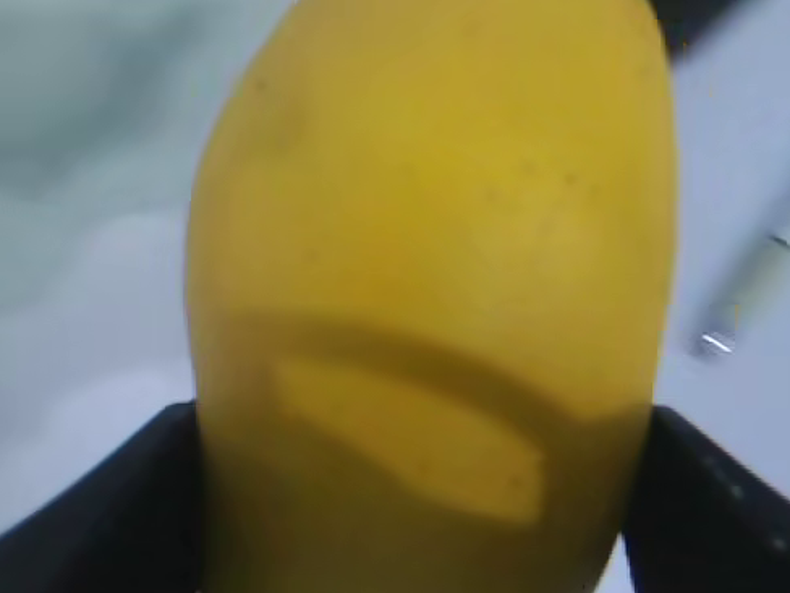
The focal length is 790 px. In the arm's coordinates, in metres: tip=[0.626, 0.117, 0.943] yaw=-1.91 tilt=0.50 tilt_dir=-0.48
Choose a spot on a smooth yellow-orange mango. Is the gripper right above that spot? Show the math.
Smooth yellow-orange mango: at (428, 274)
Spot straight below the gripper: (414, 459)
Gap right in the picture ≈ -0.002 m
Gap up in the picture ≈ 0.024 m
Picture right, in the arm's axes = (cos(yaw), sin(yaw)) = (cos(-1.91), sin(-1.91)) = (-0.333, -0.943)
Picture up, in the arm's axes = (-sin(yaw), cos(yaw)) = (0.943, -0.333)
Move = gap right * picture right + gap up * picture up = -0.002 * (-0.333, -0.943) + 0.024 * (0.943, -0.333) = (0.023, -0.006) m
Target = tip + move = (0.626, 0.117) + (0.023, -0.006) = (0.649, 0.111) m
Distance to move = sqrt(0.023^2 + (-0.006)^2) = 0.024 m
Lined up (within 0.02 m)? 0.024 >= 0.02, so no
